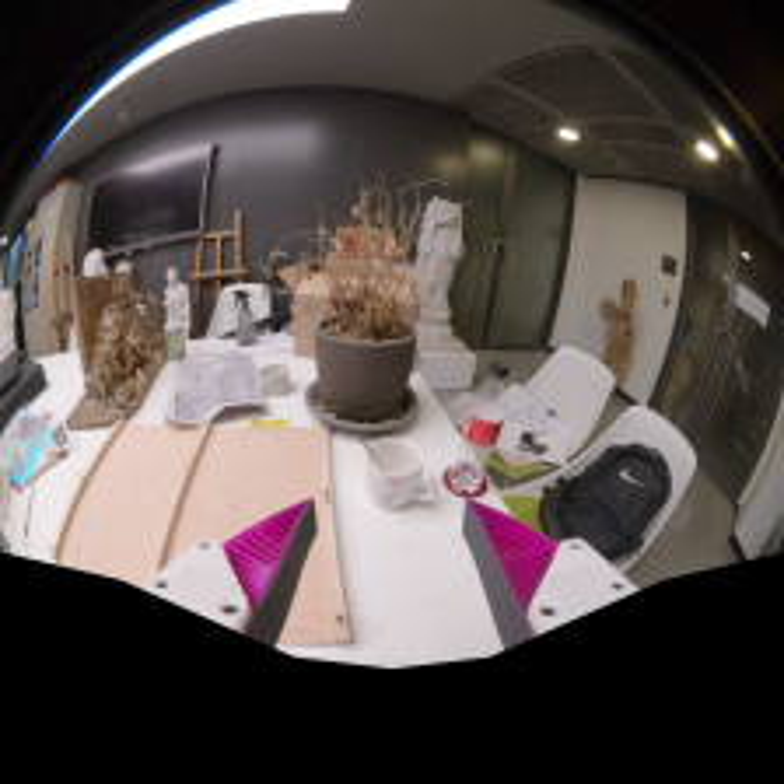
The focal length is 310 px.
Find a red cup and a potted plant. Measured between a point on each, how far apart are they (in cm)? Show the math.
Red cup: pixel (484, 432), depth: about 45.3 cm
Potted plant: pixel (365, 344), depth: about 56.8 cm
Gap across the image: about 24.4 cm
Depth gap = 56.8 - 45.3 = 11.5 cm
Straight-line distance = sqrt(gap across the image^2 + depth gap^2) = sqrt(24.4^2 + 11.5^2) = 27.0 cm
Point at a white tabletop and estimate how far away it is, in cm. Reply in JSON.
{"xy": [404, 579], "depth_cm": 36.4}
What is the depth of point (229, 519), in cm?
40.1
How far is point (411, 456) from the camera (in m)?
0.499
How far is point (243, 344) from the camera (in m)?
1.025
